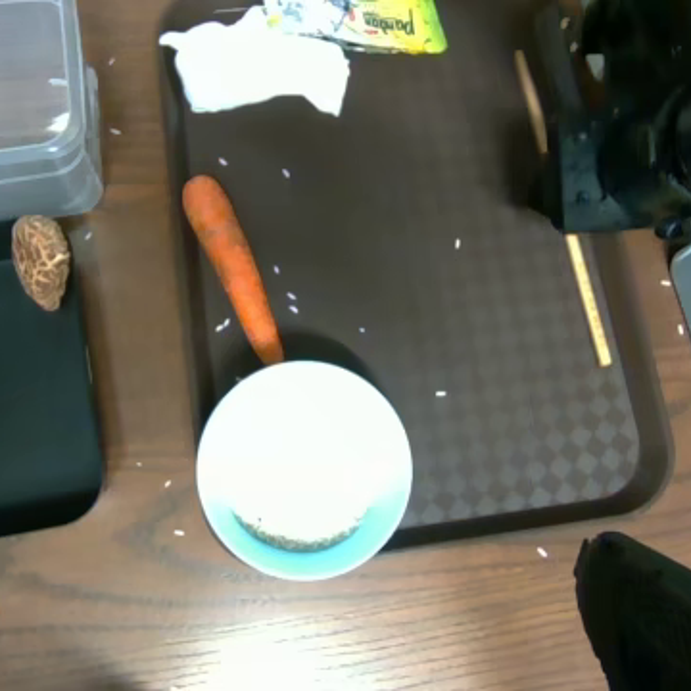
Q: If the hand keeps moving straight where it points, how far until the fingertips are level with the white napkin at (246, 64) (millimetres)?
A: 406
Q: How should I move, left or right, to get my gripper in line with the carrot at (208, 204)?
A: left
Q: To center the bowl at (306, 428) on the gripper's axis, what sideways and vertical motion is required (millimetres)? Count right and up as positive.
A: [12, -139]
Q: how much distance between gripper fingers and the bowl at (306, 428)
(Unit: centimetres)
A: 28.4
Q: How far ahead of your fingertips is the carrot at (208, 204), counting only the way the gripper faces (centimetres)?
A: 32.7
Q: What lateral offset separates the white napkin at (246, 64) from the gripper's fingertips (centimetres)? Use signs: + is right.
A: -2.8
